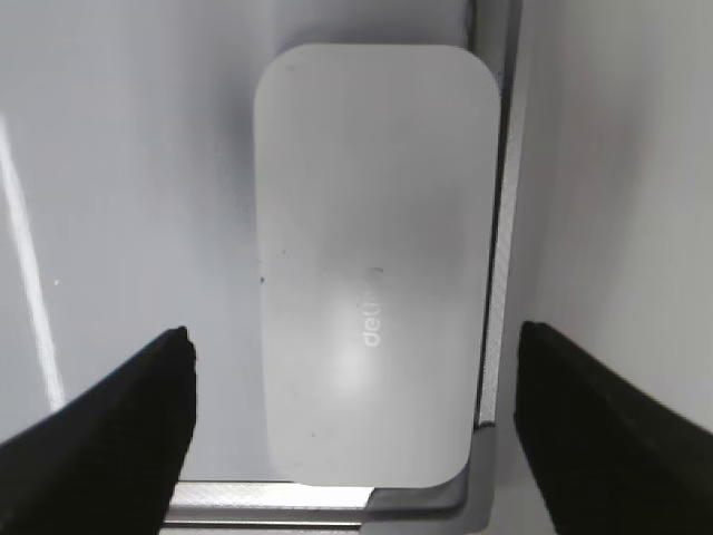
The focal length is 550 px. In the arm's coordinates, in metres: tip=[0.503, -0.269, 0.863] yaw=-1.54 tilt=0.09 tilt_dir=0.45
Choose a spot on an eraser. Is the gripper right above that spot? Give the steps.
Eraser: pixel (372, 268)
Spot straight below the gripper: (355, 287)
Error right in the picture ≈ 0.005 m
Error up in the picture ≈ 0.006 m
Picture right, in the arm's axes = (cos(yaw), sin(yaw)) = (cos(-1.54), sin(-1.54)) = (0.031, -1.000)
Picture up, in the arm's axes = (-sin(yaw), cos(yaw)) = (1.000, 0.031)
Move = error right * picture right + error up * picture up = 0.005 * (0.031, -1.000) + 0.006 * (1.000, 0.031) = (0.006, -0.005) m
Goal = tip + move = (0.503, -0.269) + (0.006, -0.005) = (0.509, -0.274) m
Length of the move = sqrt(0.006^2 + (-0.005)^2) = 0.008 m
Lined up (within 0.02 m)? 0.008 < 0.02, so yes
